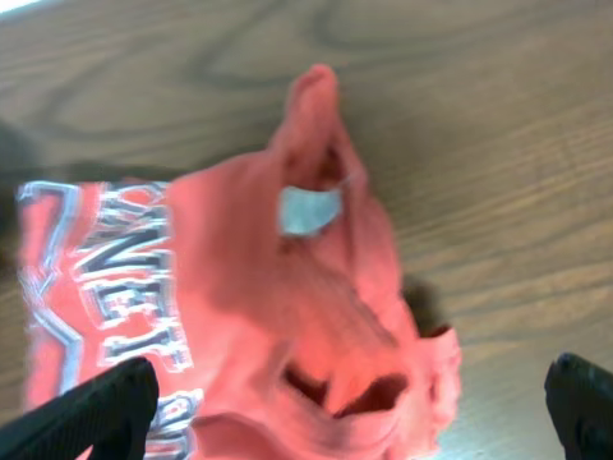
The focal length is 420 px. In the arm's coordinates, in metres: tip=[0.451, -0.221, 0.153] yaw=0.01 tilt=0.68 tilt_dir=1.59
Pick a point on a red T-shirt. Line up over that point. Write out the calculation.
Red T-shirt: at (169, 279)
Going straight down, the gripper lands at: (351, 351)
Offset right in the picture ≈ -0.088 m
Offset up in the picture ≈ 0.032 m
Picture right, in the arm's axes = (cos(yaw), sin(yaw)) = (cos(0.01), sin(0.01)) = (1.000, 0.010)
Picture up, in the arm's axes = (-sin(yaw), cos(yaw)) = (-0.010, 1.000)
Move = offset right × picture right + offset up × picture up = -0.088 × (1.000, 0.010) + 0.032 × (-0.010, 1.000) = (-0.088, 0.031) m
Target = tip + move = (0.451, -0.221) + (-0.088, 0.031) = (0.363, -0.190) m
Distance to move = √((-0.088)² + 0.031²) = 0.093 m
Lined up before moving (within 0.02 m)? 0.093 ≥ 0.02, so no
